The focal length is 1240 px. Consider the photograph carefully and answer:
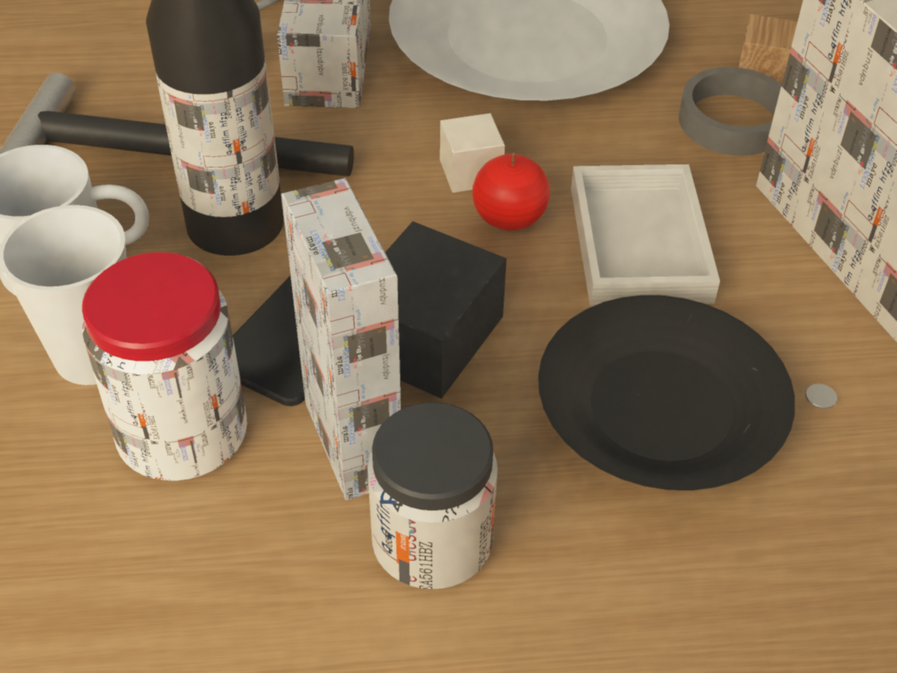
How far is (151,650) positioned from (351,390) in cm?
19.1

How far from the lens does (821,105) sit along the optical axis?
0.89 metres

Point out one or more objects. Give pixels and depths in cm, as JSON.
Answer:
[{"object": "block", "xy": [468, 148], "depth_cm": 96.8}]

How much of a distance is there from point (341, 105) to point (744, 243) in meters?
0.36

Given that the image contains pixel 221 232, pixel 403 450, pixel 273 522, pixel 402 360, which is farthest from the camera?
pixel 221 232

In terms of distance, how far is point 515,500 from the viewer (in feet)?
2.60

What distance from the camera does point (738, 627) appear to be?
733 millimetres

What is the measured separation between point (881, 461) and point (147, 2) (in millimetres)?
787

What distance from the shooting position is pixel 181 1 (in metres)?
0.80

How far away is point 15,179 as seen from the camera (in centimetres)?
91.4

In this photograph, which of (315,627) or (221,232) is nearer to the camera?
(315,627)

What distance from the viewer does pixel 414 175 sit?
101.0 centimetres

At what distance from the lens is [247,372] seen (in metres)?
0.85

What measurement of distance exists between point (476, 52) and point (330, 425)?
1.582 ft

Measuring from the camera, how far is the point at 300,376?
33.52 inches

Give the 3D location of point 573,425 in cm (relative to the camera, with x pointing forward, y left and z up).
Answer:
(81.6, -8.3, -5.9)

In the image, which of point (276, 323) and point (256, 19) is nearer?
point (256, 19)

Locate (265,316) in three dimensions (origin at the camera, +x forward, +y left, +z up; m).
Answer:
(0.889, 0.132, 0.014)
